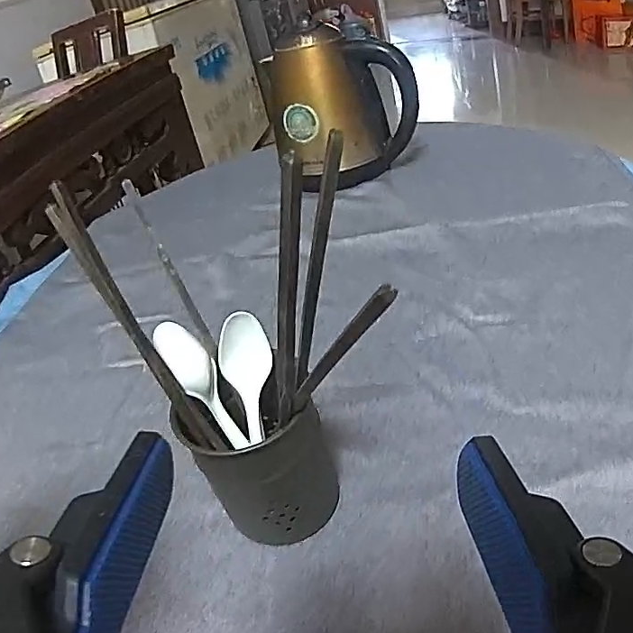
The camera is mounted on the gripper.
the kettle at (323,85) width, estimated: 7.5 inches.
distance from the dark cylindrical utensil holder at (278,488) to the kettle at (323,85): 20.7 inches.
the kettle at (323,85) depth estimate: 25.9 inches.
the dark cylindrical utensil holder at (278,488) range from camera: 11.1 inches.
